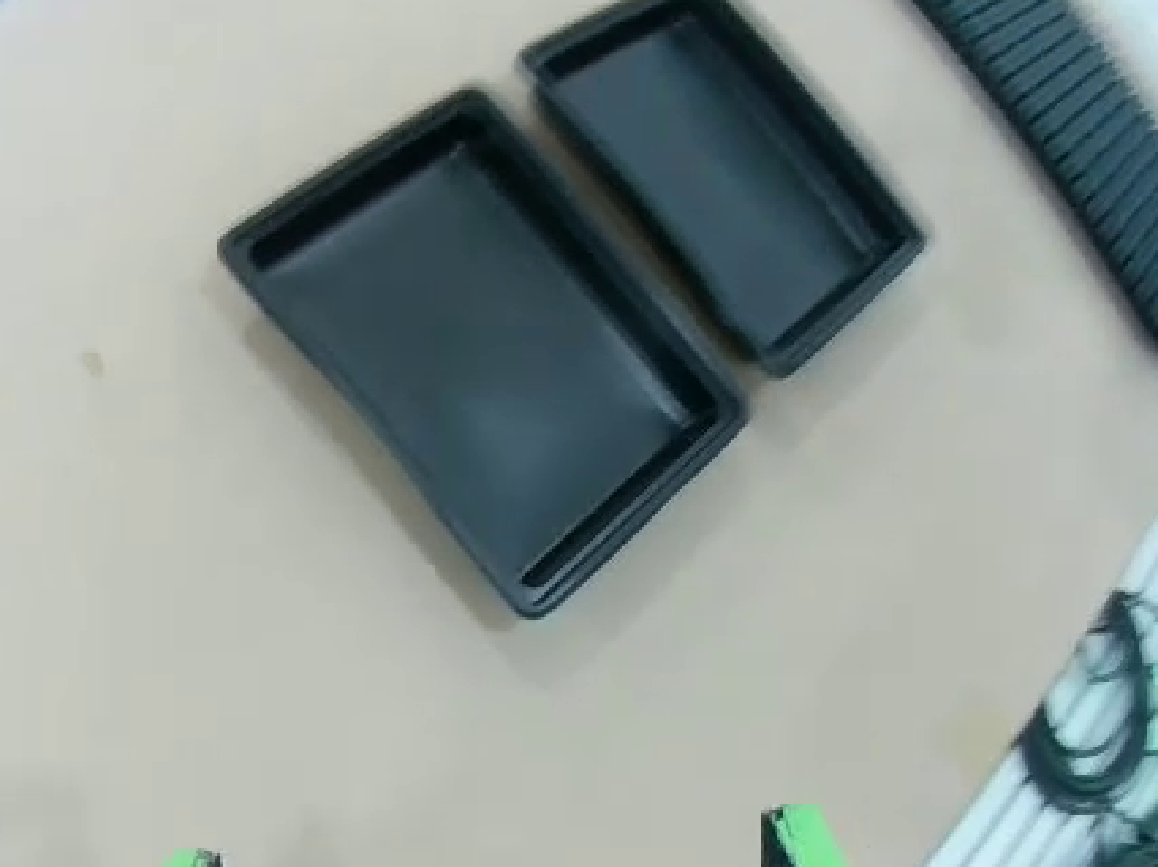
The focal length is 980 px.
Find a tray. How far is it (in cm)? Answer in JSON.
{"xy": [441, 273], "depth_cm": 40.1}
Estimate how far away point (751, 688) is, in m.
0.420
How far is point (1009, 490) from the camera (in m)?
0.489
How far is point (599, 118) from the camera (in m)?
0.438
